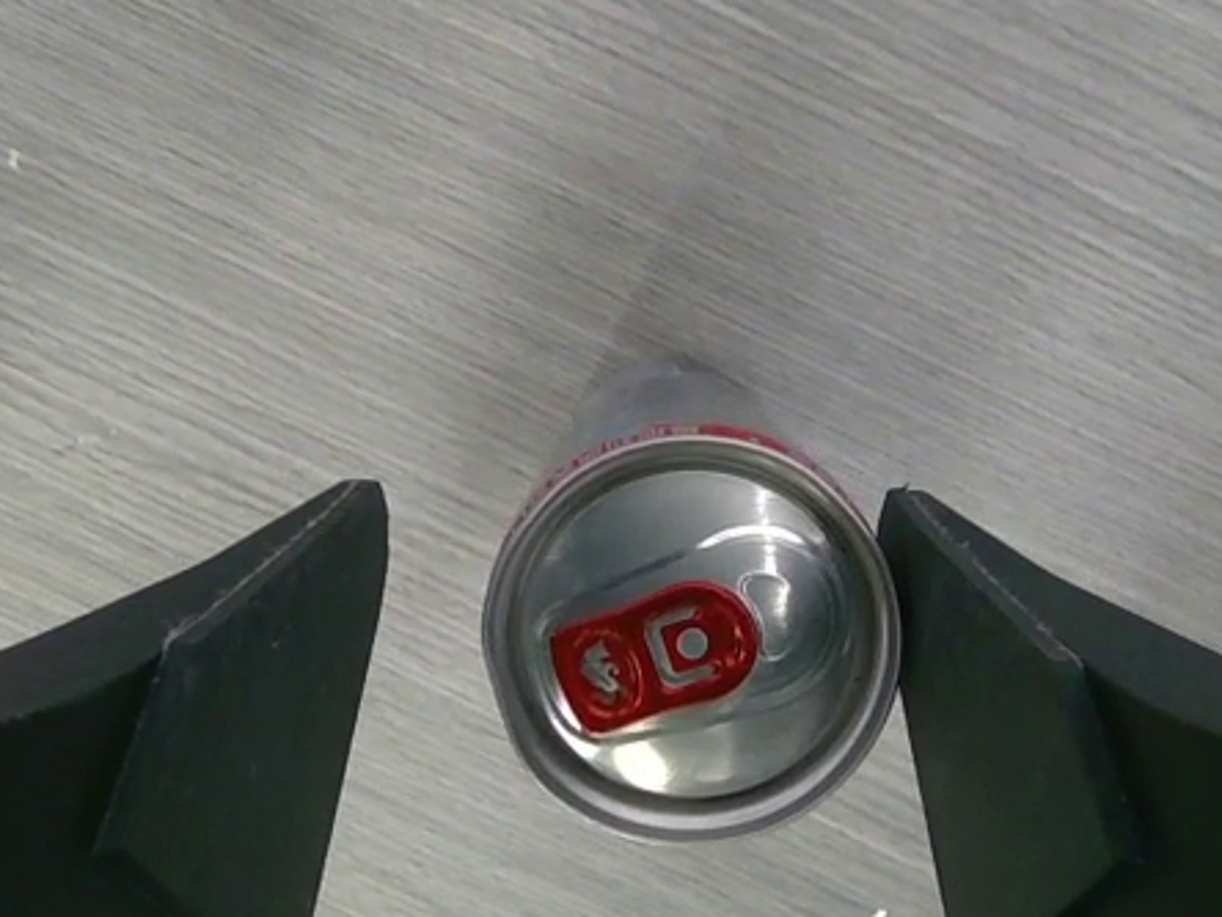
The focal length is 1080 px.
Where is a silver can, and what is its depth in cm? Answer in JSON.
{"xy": [689, 601], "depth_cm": 12.8}
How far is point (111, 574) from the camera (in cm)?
26.5
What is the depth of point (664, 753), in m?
0.13
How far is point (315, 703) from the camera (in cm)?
12.1
